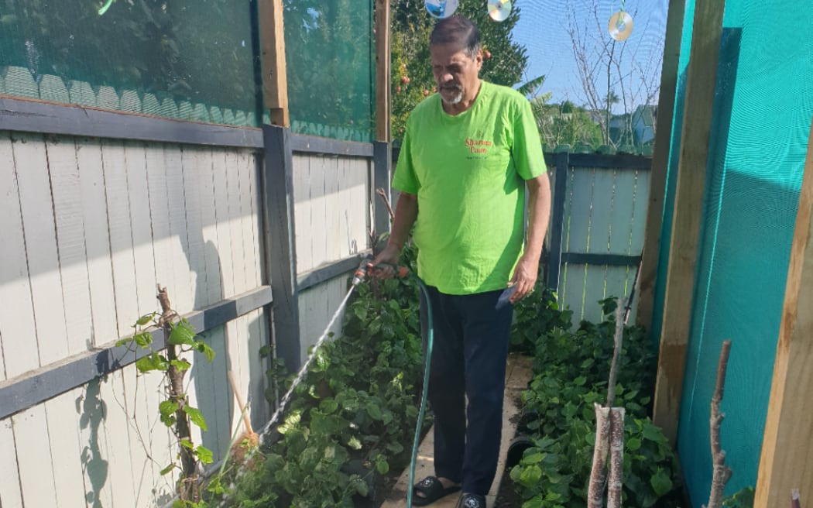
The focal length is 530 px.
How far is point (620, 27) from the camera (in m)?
4.246
